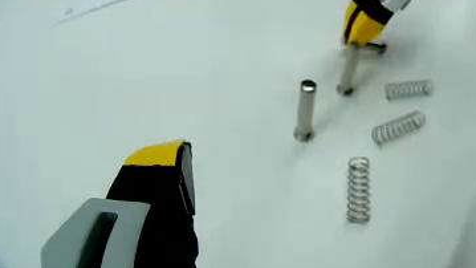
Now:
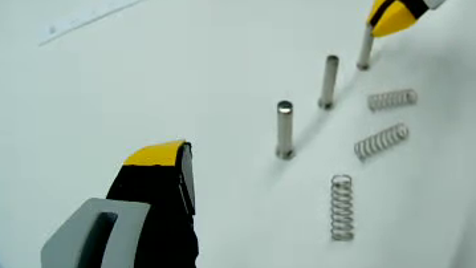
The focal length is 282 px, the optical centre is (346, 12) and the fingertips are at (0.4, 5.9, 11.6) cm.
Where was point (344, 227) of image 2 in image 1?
[360, 209]
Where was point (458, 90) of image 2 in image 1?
[470, 84]
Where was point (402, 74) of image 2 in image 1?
[418, 66]
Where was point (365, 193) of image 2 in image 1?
[381, 176]
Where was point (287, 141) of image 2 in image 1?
[306, 123]
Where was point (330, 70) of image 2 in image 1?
[351, 58]
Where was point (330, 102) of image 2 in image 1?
[350, 89]
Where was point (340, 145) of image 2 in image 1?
[358, 129]
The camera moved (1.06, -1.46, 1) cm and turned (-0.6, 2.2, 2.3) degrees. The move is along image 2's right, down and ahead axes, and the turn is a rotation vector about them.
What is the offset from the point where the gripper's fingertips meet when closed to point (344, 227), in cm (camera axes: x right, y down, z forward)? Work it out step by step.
Match in image 1: (360, 209)
Lens distortion: too large to triangulate
Depth ≈ 16.0 cm
Right of the camera ≈ -0.2 cm
Down from the camera ≈ 15.5 cm
From the fingertips = (right, down, depth) − fingertips = (-0.2, 15.5, 16.0) − (0.4, 5.9, 11.6) = (-0.6, 9.6, 4.4) cm
Is that point where the fingertips would close? no
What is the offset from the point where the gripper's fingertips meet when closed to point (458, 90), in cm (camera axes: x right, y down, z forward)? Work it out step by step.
Match in image 1: (470, 84)
Lens distortion: significant, but it mostly cancels in the depth
With the camera's turn undone = (470, 84) rotated by (0.6, -2.2, -2.3) degrees = (460, 75)
Shift in y = 75 − 90 = -15 px
Pixels from centre = 75 − 12 = 63 px
Depth = (focal length × move down − pixels from centre × move ahead) ÷ shift = (282 × (-1.46) − 63 × 1) ÷ (-15) = (-411.72 − 63) ÷ (-15) = -474.72 ÷ (-15) = 31.6 cm
Right of the camera ≈ 13.7 cm
Down from the camera ≈ 9.6 cm
From the fingertips = (right, down, depth) − fingertips = (13.7, 9.6, 31.6) − (0.4, 5.9, 11.6) = (13.3, 3.7, 20.0) cm
Is that point where the fingertips would close? no
